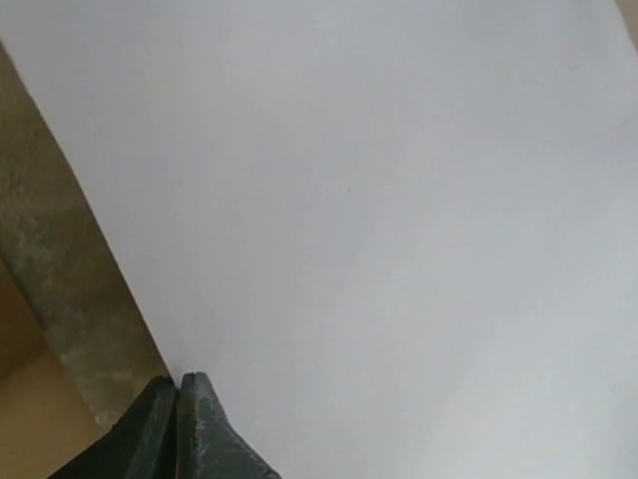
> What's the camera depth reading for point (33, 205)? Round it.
Roughly 0.17 metres.
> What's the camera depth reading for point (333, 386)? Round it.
Roughly 0.24 metres.
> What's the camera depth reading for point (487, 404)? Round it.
Roughly 0.29 metres.
